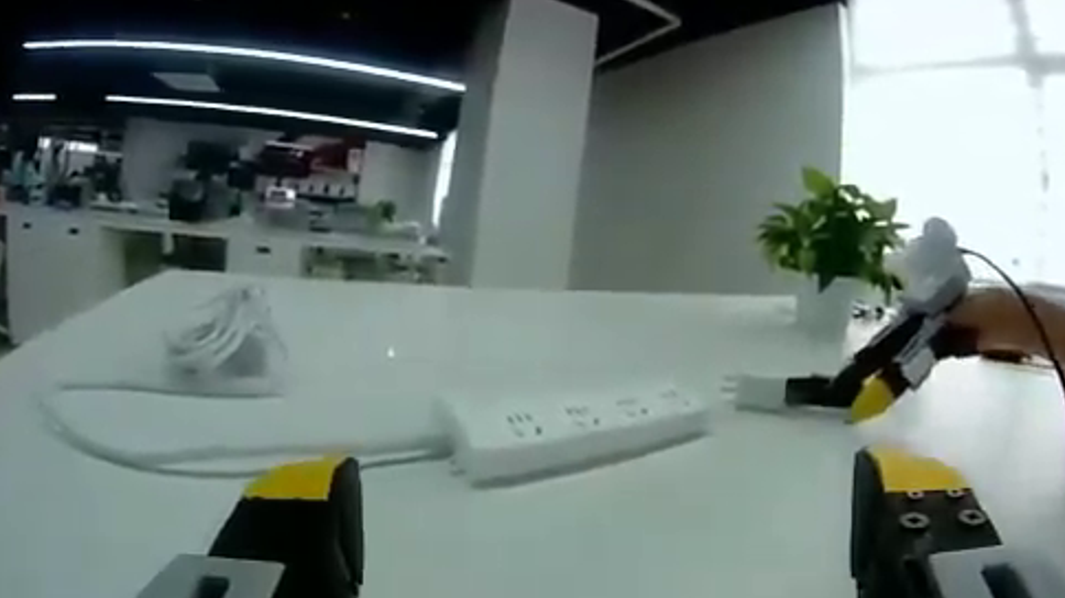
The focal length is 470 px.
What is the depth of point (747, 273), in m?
2.767
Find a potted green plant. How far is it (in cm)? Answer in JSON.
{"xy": [835, 236], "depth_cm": 91.5}
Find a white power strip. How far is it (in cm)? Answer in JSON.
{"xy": [522, 438], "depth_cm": 26.9}
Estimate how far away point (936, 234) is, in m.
0.353
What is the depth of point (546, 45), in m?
2.982
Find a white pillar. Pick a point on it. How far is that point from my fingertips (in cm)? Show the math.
Where the fingertips would meet: pixel (587, 427), depth: about 12.4 cm
White pillar: pixel (509, 218), depth: about 291.7 cm
Forward = object depth - fingertip depth = 291.7 - 12.4 = 279.3 cm
Right of the fingertips: about -54.6 cm
Down from the fingertips: about -23.2 cm
Distance = sqrt(forward^2 + right^2 + down^2) = sqrt(279.3^2 + (-54.6)^2 + (-23.2)^2) = 285.5 cm
